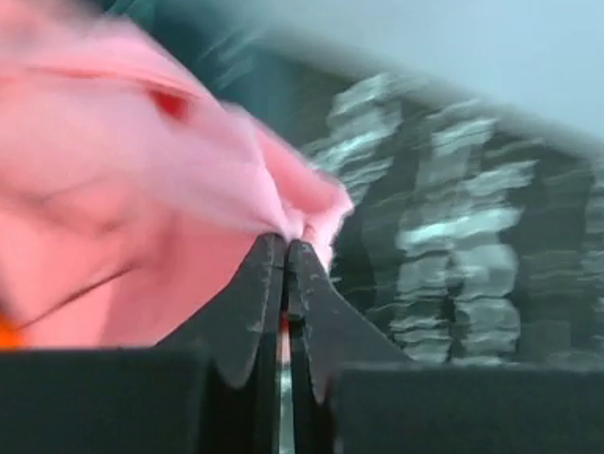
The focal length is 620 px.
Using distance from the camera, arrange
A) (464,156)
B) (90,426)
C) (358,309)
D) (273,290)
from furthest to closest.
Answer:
(464,156) → (358,309) → (273,290) → (90,426)

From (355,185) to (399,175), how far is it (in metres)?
0.04

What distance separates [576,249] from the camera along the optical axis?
0.48m

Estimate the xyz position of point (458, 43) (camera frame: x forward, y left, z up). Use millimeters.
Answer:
(352, -91, 107)

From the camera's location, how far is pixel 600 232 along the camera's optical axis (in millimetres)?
489

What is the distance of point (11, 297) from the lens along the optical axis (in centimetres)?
27.1

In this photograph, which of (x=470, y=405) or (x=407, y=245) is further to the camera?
(x=407, y=245)

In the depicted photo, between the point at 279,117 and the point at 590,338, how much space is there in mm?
290

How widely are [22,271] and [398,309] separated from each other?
0.800 ft

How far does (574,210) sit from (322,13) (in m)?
0.27

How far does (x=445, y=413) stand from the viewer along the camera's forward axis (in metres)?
0.03

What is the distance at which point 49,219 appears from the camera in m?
0.26

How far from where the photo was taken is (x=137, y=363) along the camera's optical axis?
0.116 ft

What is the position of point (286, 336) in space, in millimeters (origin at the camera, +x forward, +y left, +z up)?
(96, 2, -17)

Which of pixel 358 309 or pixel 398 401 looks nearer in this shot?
pixel 398 401

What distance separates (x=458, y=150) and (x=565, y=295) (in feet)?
0.45

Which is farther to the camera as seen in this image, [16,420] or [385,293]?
[385,293]

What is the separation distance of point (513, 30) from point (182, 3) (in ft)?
0.60

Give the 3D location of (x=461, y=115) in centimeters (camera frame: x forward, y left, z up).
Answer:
(45.4, -11.9, 8.3)

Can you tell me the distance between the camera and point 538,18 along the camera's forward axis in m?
0.31

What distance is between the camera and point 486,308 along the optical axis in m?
0.45

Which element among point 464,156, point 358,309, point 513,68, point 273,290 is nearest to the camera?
point 273,290

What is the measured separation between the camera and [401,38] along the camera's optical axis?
35.8cm
